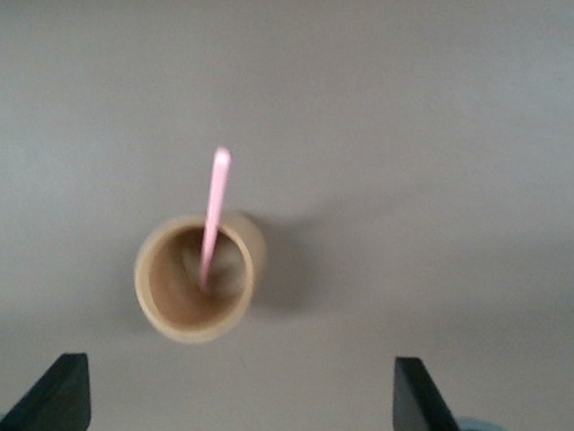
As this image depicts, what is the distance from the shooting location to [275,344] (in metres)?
0.484

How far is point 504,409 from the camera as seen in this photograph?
0.482 meters

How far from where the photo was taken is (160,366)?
0.489 meters

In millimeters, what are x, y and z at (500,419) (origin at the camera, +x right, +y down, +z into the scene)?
(191, 182, 483)

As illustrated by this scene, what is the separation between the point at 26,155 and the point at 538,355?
50.0 cm

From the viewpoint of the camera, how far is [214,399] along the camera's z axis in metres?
0.490

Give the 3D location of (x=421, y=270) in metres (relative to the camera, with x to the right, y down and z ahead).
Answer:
(0.120, 0.048, 0.475)

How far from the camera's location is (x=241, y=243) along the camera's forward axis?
35.2 centimetres

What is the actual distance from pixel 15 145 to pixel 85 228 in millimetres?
102

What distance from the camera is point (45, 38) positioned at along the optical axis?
0.469 metres

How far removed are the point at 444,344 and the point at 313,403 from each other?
0.129 meters

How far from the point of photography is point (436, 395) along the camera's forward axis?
0.130 meters

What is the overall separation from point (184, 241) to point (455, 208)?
0.239 metres

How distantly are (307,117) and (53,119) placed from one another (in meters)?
0.235

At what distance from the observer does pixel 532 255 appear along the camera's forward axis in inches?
18.53

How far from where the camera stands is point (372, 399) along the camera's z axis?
48.5cm

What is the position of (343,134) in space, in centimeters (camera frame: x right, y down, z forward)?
(5.0, -7.3, 46.8)

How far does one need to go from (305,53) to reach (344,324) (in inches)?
9.70
